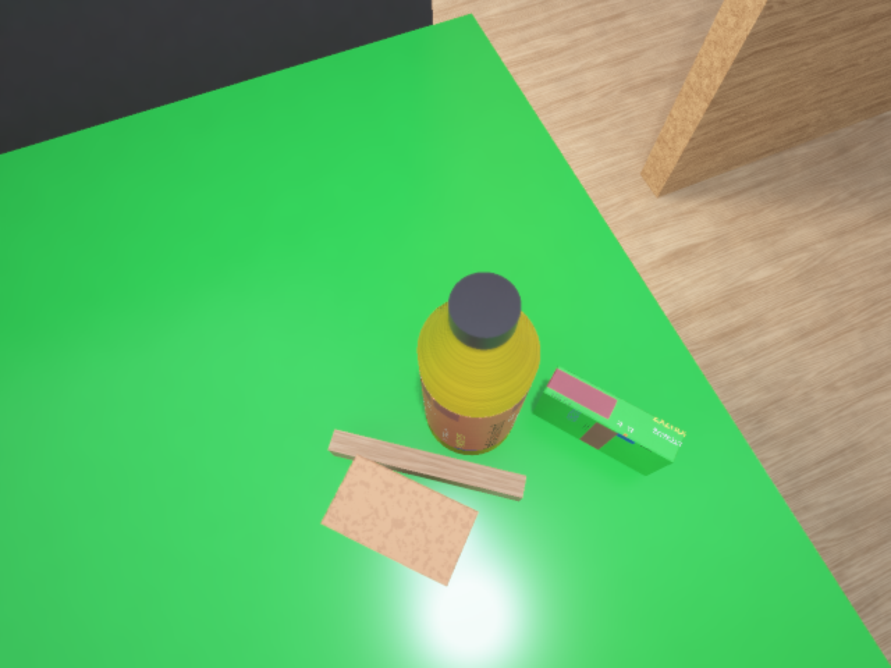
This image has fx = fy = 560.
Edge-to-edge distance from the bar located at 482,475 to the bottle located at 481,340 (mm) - 7 millimeters
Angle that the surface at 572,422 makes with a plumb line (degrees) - 0 degrees
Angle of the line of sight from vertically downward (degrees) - 23 degrees
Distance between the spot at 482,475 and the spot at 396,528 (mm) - 102 millimeters
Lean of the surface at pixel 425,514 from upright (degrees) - 90 degrees
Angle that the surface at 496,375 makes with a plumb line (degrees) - 28 degrees
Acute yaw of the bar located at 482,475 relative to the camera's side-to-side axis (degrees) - 14 degrees
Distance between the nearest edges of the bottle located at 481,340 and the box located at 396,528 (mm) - 39 millimeters
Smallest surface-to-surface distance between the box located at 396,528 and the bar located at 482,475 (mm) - 11 millimeters
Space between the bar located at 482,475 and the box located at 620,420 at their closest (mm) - 42 millimeters
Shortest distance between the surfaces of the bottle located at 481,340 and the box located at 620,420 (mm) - 11 millimeters
